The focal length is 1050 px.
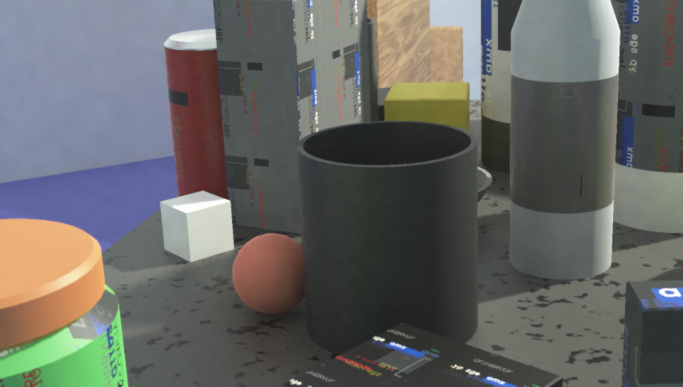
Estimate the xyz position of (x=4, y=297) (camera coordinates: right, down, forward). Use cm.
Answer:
(-9.0, 2.8, 27.9)

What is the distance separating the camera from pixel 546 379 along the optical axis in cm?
42.6

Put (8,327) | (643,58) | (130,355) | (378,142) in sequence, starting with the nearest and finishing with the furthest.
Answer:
(8,327)
(130,355)
(378,142)
(643,58)

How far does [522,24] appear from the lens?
1.893 feet

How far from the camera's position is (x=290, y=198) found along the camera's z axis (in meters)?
0.688

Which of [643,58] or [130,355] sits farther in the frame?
[643,58]

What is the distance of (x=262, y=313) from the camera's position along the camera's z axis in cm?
57.4

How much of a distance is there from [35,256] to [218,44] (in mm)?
389

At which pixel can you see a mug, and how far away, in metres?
[388, 230], 0.491 metres

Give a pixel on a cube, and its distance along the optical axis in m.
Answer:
[196,226], 0.650 m

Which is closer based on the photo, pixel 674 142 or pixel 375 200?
pixel 375 200

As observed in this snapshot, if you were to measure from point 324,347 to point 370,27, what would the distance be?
14.43 inches

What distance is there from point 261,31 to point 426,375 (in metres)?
0.301

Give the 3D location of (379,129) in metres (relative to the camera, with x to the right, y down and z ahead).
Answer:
(0.021, -0.035, 0.566)

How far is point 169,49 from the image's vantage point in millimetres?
719

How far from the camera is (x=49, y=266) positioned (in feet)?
0.983

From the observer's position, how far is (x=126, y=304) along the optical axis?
59.3cm

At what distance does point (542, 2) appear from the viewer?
1.860ft

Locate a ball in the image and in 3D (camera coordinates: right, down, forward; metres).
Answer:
(270, 273), at (-0.037, 0.042, 0.548)

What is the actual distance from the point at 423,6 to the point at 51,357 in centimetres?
231.9
